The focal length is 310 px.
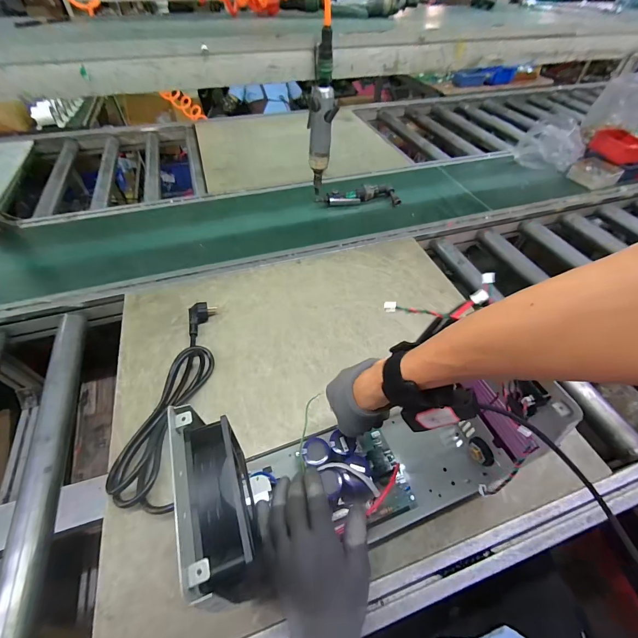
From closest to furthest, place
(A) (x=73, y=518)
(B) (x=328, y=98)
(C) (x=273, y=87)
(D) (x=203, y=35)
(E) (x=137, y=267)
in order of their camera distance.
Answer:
1. (D) (x=203, y=35)
2. (B) (x=328, y=98)
3. (A) (x=73, y=518)
4. (E) (x=137, y=267)
5. (C) (x=273, y=87)

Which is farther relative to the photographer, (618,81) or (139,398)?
(618,81)

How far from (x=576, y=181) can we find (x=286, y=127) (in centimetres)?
107.8

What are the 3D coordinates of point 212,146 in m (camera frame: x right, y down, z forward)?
(-0.402, -0.648, 1.174)

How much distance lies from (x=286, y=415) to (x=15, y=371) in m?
0.734

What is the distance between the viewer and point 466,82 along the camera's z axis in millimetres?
1637

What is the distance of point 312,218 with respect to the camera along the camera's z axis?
0.877 m

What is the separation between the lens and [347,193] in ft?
2.978

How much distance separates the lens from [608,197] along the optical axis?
3.334 feet

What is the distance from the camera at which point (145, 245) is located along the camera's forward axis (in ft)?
2.627

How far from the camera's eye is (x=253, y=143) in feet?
3.972

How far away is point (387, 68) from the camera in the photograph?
1.813 ft

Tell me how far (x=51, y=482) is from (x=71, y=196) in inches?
54.79

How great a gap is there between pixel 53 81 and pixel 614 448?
40.70 inches

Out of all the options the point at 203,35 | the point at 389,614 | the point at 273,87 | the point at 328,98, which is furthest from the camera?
the point at 273,87

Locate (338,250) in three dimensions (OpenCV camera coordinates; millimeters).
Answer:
(49, -172, 785)

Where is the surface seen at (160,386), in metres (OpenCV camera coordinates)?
(-0.274, 0.116, 0.538)

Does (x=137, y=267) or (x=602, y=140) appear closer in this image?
(x=137, y=267)

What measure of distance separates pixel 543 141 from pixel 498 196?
29.3 cm

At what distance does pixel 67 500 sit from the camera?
0.629m

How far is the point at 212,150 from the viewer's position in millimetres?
1154

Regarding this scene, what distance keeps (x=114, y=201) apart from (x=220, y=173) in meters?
0.740

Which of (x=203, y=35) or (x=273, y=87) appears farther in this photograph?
(x=273, y=87)
